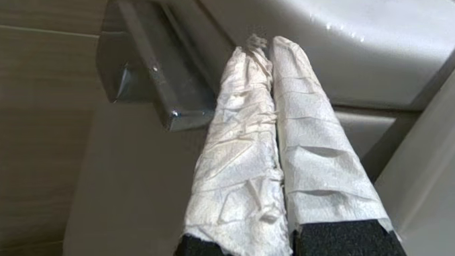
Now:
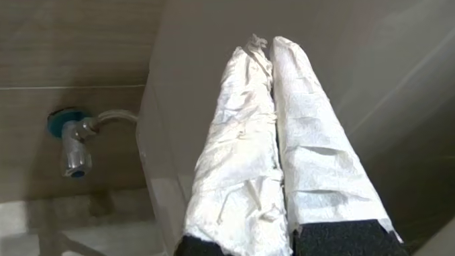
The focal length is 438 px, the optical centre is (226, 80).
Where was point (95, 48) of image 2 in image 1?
[21, 213]
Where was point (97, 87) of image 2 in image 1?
[24, 247]
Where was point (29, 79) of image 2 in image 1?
out of view
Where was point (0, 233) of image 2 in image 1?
out of view
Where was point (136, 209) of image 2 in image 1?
out of view
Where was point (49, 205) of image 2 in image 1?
out of view
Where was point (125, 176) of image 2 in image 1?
out of view
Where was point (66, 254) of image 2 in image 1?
out of view
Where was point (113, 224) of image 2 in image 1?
out of view
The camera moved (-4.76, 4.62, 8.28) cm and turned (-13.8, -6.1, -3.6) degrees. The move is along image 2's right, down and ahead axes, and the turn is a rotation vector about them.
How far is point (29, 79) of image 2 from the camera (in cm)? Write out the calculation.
Same point in image 1: out of view, so can't triangulate
Estimated depth ≈ 45.5 cm
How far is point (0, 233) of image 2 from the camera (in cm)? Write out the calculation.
Same point in image 1: out of view, so can't triangulate
Estimated depth ≈ 60.3 cm
